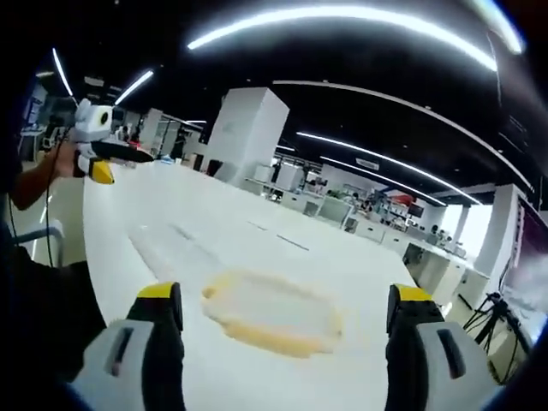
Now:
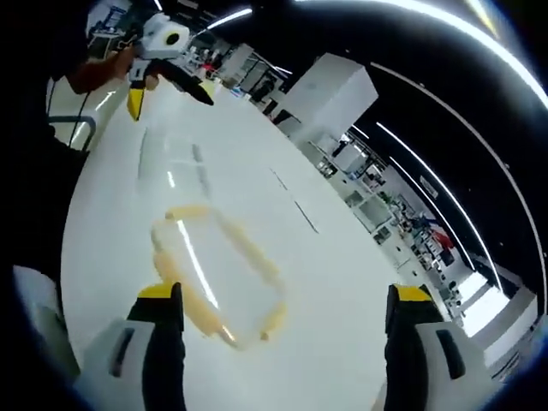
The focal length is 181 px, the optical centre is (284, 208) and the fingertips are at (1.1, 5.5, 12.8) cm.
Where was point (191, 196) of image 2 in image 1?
[210, 269]
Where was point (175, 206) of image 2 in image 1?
[207, 284]
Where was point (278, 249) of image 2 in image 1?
[295, 275]
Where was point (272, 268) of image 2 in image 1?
[303, 289]
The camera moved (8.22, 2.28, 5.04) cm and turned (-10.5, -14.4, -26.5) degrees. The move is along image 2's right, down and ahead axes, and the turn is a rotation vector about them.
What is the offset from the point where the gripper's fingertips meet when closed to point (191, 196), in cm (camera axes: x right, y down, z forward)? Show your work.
In image 1: (210, 269)
Lens distortion: small
Corrected for the turn = (210, 269) rotated by (10.5, 14.4, 26.5) degrees = (249, 206)
Shift in x = 249 - 191 = 58 px
Pixels from centre = 249 - 284 = -35 px
Depth = (focal length * move right - pixels from centre * move ahead) / shift = (181 * 8.22 - (-35) * 5.04) / 58 = (1487.82 - (-176.4)) / 58 = 1664.22 / 58 = 28.7 cm
Right of the camera ≈ -16.2 cm
Down from the camera ≈ -2.1 cm
From the fingertips = (right, down, depth) - fingertips = (-16.2, -2.1, 28.7) - (1.1, 5.5, 12.8) = (-17.3, -7.6, 15.9) cm
Between the fingers? no
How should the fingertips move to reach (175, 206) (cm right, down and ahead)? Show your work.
In image 1: (207, 284)
Lens distortion: large, but it has little effect on this depth
Corrected for the turn = (207, 284) rotated by (10.5, 14.4, 26.5) degrees = (242, 217)
Shift in x = 242 - 175 = 67 px
Pixels from centre = 242 - 284 = -42 px
Depth = (focal length * move right - pixels from centre * move ahead) / shift = (181 * 8.22 - (-42) * 5.04) / 67 = (1487.82 - (-211.68)) / 67 = 1699.5 / 67 = 25.4 cm
Right of the camera ≈ -17.4 cm
Down from the camera ≈ -0.3 cm
From the fingertips = (right, down, depth) - fingertips = (-17.4, -0.3, 25.4) - (1.1, 5.5, 12.8) = (-18.5, -5.8, 12.6) cm
Between the fingers? no
